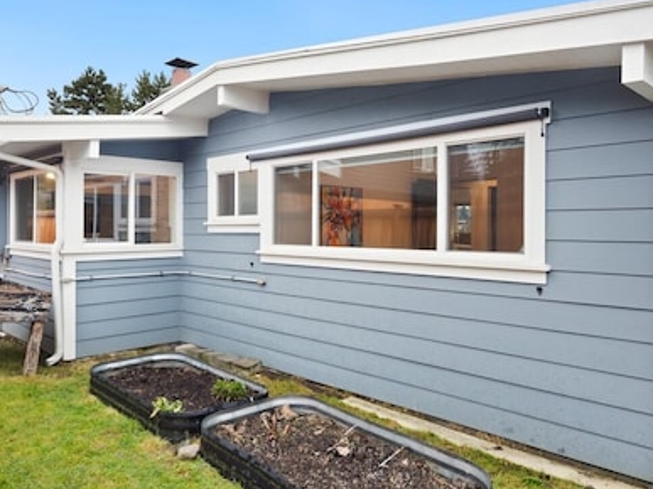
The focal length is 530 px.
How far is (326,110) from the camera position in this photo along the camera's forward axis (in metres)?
4.69

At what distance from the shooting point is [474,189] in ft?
12.0

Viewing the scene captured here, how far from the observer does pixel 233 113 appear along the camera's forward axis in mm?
5618

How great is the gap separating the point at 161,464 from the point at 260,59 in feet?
10.6

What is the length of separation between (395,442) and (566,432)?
3.51ft

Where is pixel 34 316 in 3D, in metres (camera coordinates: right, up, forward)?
(-2.75, -0.68, 4.96)

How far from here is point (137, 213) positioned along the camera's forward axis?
5.98 metres

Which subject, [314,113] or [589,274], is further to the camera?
[314,113]

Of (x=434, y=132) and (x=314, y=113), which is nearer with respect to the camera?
(x=434, y=132)

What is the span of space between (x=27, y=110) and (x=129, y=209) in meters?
2.52

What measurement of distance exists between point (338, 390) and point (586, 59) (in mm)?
3069

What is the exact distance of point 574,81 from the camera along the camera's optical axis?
321 cm

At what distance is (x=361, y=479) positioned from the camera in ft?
8.84

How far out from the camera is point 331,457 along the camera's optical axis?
2.94 meters

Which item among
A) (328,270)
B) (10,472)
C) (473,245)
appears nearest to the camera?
(10,472)

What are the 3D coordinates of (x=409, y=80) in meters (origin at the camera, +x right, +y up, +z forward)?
(0.61, 1.21, 4.03)

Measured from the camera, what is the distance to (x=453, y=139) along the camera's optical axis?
375cm

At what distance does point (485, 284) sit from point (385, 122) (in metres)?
1.49

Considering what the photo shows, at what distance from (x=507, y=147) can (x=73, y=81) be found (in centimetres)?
2273

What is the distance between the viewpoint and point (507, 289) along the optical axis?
3.48m

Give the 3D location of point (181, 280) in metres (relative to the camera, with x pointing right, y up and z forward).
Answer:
(-1.75, -0.44, 6.37)

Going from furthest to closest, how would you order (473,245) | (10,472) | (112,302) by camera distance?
(112,302) > (473,245) > (10,472)

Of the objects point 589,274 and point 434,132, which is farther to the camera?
point 434,132
